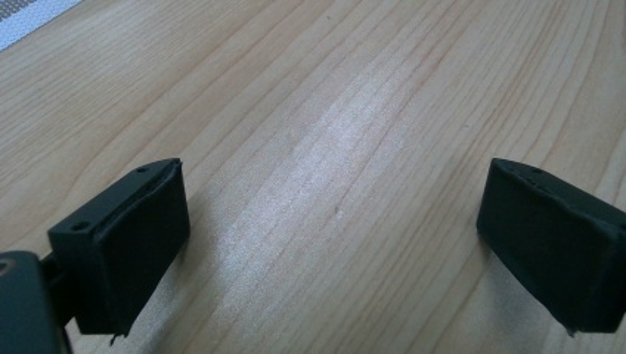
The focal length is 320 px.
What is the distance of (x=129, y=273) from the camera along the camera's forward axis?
6.6 cm

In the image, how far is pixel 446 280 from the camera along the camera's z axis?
0.309 feet

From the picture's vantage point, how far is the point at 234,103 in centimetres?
11.8

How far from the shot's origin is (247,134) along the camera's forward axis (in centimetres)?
11.3

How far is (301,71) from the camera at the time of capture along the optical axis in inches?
4.88

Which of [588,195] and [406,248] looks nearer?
[588,195]

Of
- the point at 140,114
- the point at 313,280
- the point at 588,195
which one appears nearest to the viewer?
the point at 588,195

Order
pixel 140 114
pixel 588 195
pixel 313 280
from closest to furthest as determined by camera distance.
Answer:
pixel 588 195 → pixel 313 280 → pixel 140 114

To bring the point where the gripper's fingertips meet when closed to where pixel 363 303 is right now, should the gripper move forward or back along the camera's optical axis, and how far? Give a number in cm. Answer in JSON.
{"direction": "back", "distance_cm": 2.0}

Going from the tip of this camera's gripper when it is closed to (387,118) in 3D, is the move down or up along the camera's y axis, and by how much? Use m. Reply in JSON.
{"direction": "up", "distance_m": 0.023}

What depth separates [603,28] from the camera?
135 millimetres

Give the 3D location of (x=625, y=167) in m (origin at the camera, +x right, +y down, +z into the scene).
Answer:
(0.107, -0.003, 0.109)

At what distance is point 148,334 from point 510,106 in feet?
0.463

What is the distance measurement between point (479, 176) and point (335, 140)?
5.0 cm

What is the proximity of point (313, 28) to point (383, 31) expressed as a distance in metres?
0.029

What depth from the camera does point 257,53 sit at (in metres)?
0.127

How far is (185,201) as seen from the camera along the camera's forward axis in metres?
0.088

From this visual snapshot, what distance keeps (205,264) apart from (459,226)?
79mm

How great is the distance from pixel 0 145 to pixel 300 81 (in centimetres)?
10.6

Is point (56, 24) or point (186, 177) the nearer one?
point (186, 177)

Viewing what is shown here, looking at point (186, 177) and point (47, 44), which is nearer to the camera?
point (186, 177)

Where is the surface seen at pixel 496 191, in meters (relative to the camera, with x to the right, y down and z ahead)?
(0.048, 0.004, 0.083)

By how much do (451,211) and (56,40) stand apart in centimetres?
16.4

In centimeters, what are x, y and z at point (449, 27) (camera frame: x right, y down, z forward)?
(5.7, -6.3, 13.4)

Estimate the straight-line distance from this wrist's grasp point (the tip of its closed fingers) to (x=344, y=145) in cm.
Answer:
1.3

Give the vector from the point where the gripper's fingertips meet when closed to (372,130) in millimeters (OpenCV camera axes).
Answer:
(11, -19, 2)

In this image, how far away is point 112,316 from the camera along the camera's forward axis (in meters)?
0.062
